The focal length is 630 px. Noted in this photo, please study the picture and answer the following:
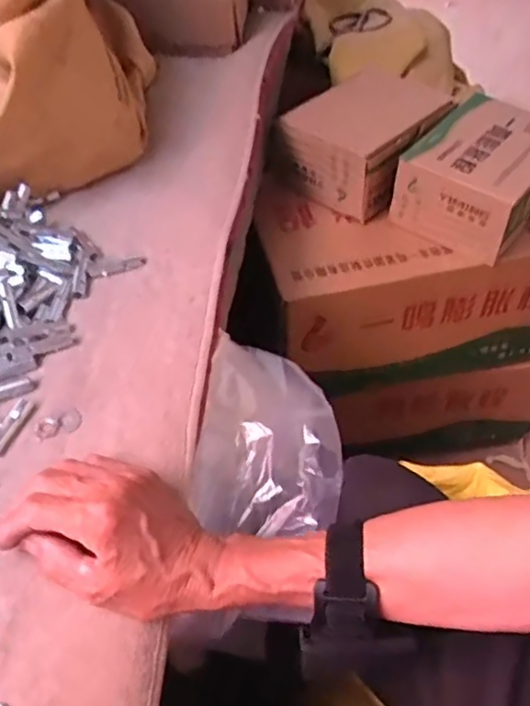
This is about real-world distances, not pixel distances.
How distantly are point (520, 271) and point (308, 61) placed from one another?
1.470 ft

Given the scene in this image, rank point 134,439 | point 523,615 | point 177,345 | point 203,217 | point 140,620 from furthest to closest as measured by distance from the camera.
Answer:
point 203,217 > point 177,345 > point 134,439 > point 140,620 > point 523,615

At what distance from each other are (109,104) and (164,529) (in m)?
0.41

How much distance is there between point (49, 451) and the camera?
1.408 ft

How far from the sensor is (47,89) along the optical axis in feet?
1.76

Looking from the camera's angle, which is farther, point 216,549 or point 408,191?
point 408,191

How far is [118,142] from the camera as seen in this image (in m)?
0.61

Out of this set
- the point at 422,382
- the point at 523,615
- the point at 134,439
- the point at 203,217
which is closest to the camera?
the point at 523,615

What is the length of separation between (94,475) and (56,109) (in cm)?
32.9

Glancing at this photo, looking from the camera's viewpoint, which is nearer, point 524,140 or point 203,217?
point 203,217

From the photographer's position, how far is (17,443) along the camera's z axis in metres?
0.43

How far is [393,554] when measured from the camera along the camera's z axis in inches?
13.05

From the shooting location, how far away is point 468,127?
2.233 ft

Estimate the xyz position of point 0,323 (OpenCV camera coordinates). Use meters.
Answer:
(-0.197, -0.020, 0.485)

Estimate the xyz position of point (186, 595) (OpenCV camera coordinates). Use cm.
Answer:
(-4.5, 13.8, 35.0)

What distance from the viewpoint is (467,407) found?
83.9 cm

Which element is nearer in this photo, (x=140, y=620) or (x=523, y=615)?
(x=523, y=615)

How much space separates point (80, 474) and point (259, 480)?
0.470 feet

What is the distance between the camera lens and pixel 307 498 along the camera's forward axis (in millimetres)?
436

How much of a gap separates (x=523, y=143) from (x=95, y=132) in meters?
0.42

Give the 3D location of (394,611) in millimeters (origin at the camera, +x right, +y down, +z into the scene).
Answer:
(72, 145, 338)

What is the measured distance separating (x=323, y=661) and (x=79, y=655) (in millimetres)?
144

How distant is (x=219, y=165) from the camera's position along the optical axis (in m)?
0.62
